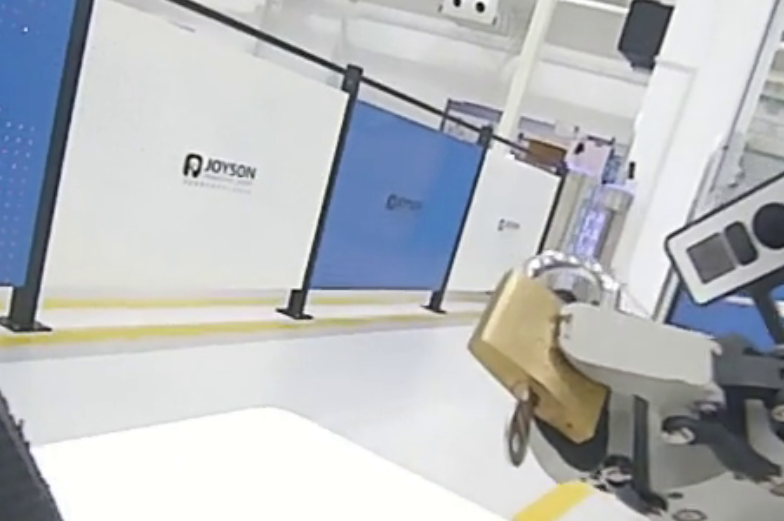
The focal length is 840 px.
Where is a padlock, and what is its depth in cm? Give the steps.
Position in the image: (534, 355)
Opposite edges: (492, 302), (603, 413)
Size in pixels = √((603 − 492)² + (413 − 302)²) = 157 px
Physical size ≈ 4.7 cm
Depth = focal length × physical size ÷ size in pixels = 840 × 4.7 ÷ 157 = 25.1 cm
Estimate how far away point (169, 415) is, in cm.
227.7
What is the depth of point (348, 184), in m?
3.875
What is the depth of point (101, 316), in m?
2.832
